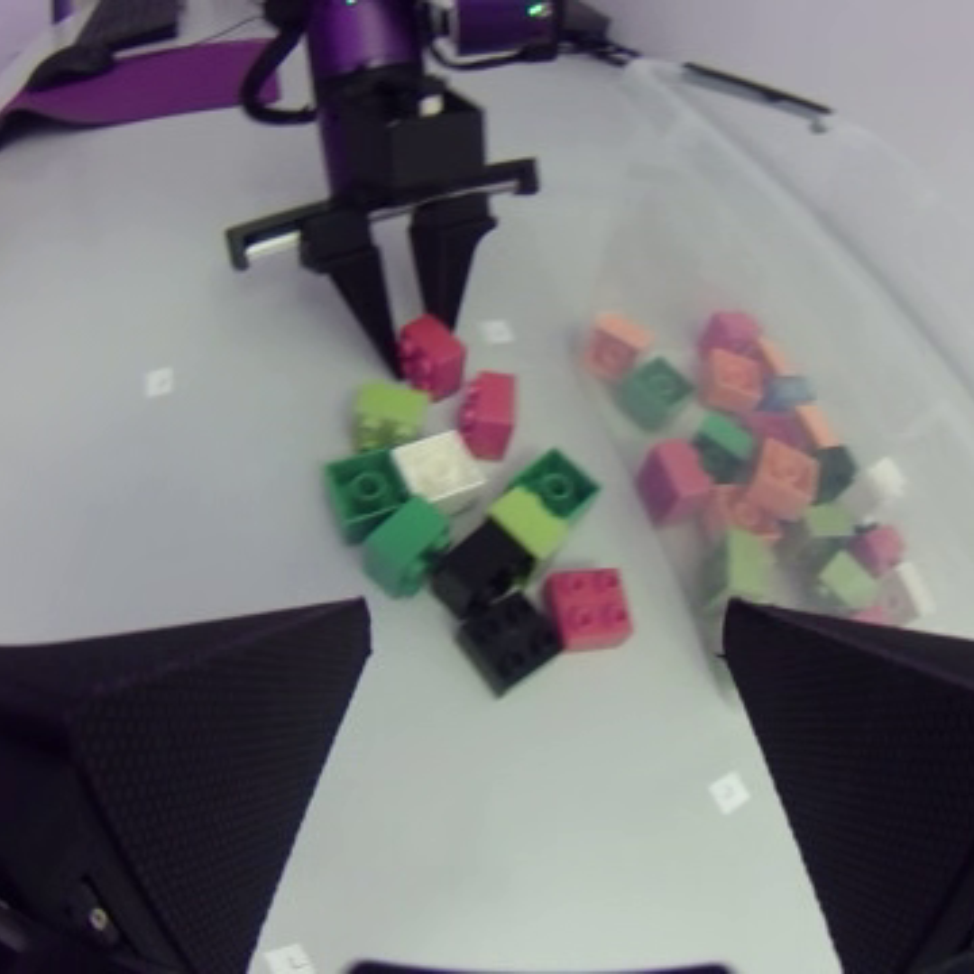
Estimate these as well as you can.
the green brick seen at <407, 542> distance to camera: 23.6cm.
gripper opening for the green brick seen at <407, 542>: 2.7cm.
